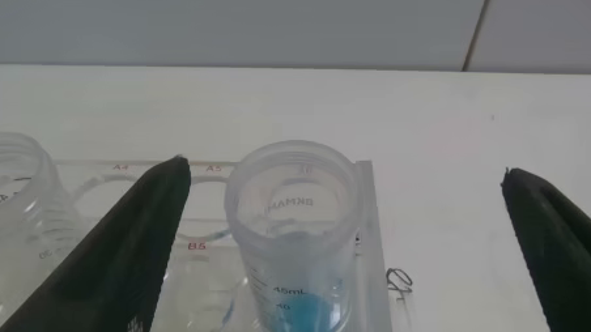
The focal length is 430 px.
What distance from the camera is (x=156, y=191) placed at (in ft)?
0.336

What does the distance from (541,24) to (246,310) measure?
0.970 feet

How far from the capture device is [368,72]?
1.132ft

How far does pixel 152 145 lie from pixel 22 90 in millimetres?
129

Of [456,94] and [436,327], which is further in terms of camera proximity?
[456,94]

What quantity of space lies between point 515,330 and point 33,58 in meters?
0.389

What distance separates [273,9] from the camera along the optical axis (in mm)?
318

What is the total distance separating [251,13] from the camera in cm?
32.0

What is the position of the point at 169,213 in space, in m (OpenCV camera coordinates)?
(-0.031, 0.012, 0.105)

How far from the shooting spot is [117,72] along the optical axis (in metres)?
0.348

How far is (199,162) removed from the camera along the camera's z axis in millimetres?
274

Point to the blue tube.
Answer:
[293,269]

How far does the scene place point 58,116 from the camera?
31.0cm

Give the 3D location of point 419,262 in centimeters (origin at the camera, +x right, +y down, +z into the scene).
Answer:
(6.5, 5.1, 21.9)

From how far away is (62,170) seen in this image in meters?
0.271

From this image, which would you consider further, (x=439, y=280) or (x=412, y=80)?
(x=412, y=80)

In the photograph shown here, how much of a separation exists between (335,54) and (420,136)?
0.327ft

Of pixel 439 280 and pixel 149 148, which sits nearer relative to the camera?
pixel 439 280
